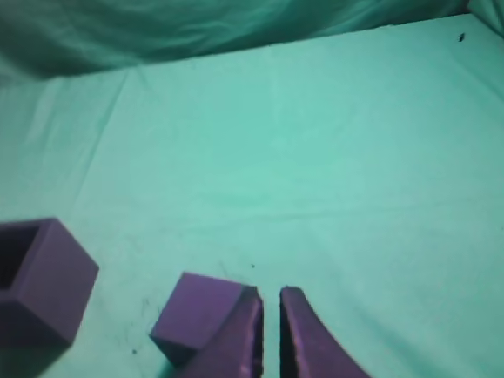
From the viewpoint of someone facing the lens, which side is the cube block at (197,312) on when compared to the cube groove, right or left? left
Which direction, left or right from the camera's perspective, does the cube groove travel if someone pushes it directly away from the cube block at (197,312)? left
